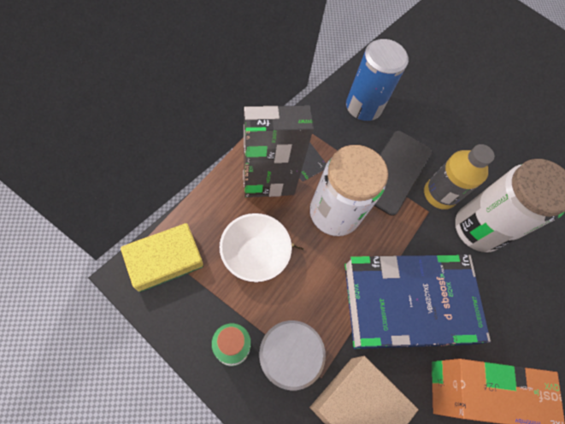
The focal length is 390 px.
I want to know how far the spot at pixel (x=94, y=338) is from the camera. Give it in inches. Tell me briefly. Approximately 44.3 inches.
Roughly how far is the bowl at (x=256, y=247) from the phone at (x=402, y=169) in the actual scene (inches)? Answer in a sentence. It's about 10.9 inches.
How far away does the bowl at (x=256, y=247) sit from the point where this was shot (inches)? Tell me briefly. 22.6 inches or so.
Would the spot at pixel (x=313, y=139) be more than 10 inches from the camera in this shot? yes
